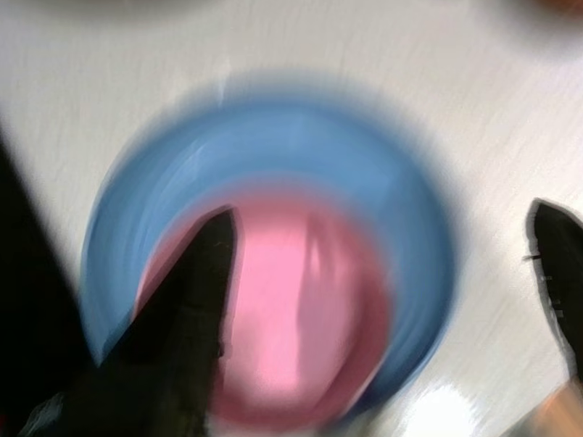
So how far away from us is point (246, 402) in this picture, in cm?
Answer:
23
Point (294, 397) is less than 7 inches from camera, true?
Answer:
No
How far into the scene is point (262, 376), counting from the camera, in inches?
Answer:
9
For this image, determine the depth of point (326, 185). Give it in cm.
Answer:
26
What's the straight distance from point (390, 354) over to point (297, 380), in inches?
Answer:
2
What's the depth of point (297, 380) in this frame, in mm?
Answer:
227
